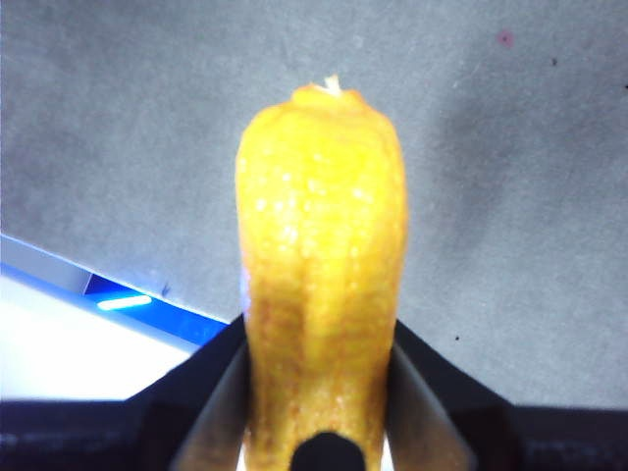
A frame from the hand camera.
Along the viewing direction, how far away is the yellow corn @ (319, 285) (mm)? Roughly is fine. The yellow corn @ (319, 285) sits about 107 millimeters away.
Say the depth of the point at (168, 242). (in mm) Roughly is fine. About 317 millimeters.
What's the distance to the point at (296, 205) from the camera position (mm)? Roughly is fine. About 104 millimeters from the camera.
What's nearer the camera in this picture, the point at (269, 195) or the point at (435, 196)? It's the point at (269, 195).
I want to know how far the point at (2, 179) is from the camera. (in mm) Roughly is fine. I'd estimate 318 millimeters.
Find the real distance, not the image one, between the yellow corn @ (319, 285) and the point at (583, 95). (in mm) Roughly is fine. Roughly 288 millimeters in a straight line.
